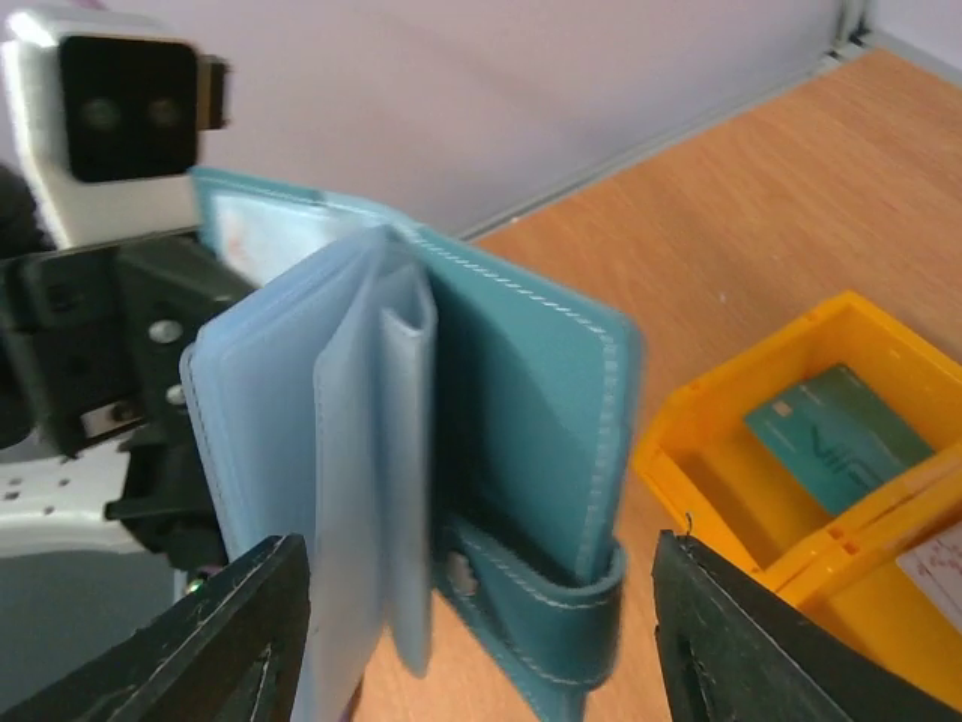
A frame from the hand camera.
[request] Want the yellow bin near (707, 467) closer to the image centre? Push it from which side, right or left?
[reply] right
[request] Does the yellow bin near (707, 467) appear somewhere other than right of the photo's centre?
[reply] no
